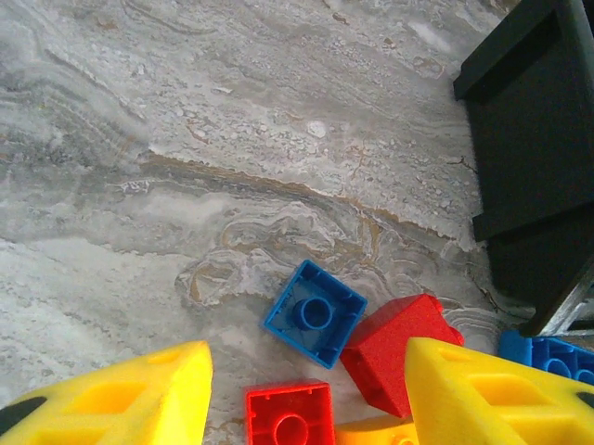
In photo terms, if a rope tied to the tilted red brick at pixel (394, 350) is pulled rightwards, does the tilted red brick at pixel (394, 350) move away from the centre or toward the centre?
away from the centre

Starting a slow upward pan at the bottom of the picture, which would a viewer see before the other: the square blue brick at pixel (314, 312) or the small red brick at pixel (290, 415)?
the small red brick

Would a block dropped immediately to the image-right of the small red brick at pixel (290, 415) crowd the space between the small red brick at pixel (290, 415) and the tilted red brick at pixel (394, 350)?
yes

